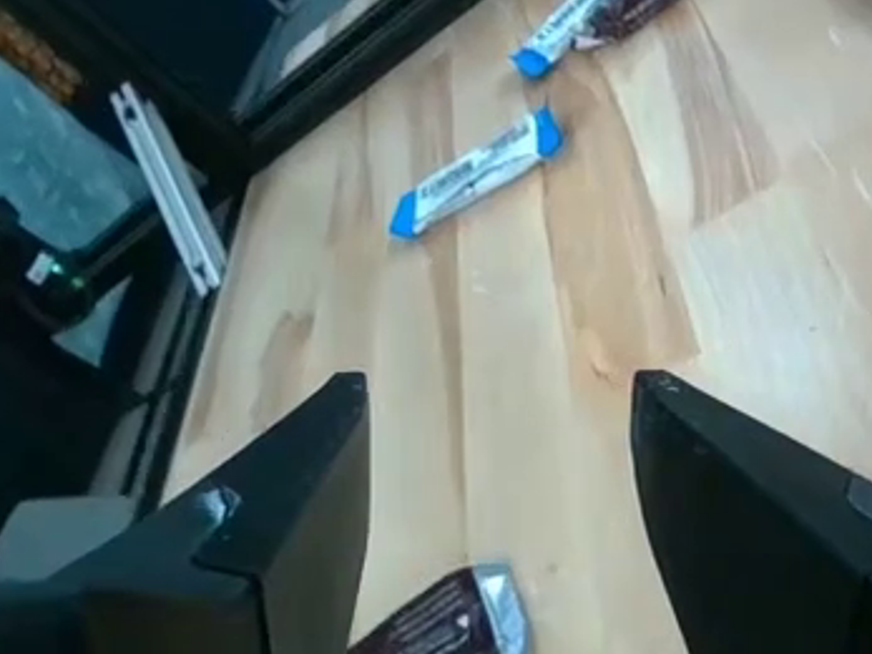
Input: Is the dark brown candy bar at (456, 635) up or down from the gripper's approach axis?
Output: Down.
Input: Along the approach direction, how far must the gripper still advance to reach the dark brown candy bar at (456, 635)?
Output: Roughly 79 mm.
